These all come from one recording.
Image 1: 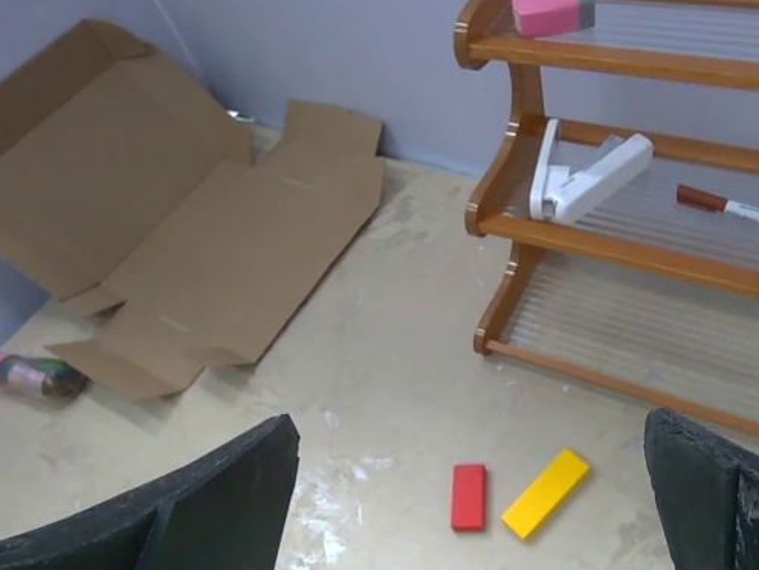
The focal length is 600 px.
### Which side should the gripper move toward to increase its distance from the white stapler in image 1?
left

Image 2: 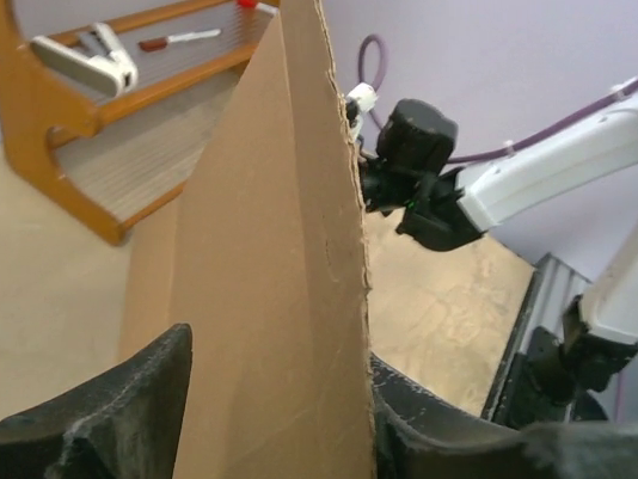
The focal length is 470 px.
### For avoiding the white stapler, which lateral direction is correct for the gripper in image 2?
right

